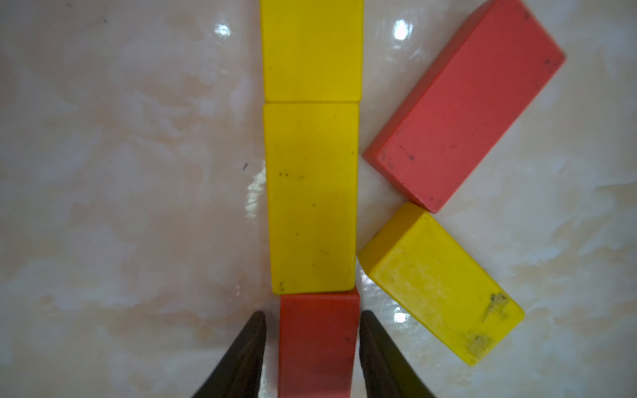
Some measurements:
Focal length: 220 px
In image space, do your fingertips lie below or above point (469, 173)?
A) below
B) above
A
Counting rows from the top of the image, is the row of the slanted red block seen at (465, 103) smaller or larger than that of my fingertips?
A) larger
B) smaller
B
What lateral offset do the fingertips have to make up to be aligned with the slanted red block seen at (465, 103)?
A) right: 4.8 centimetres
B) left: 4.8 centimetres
A
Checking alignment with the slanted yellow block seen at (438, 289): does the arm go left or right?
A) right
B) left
A
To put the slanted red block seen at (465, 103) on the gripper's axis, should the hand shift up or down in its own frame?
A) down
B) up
B
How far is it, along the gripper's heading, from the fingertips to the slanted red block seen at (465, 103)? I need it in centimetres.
1.4 centimetres
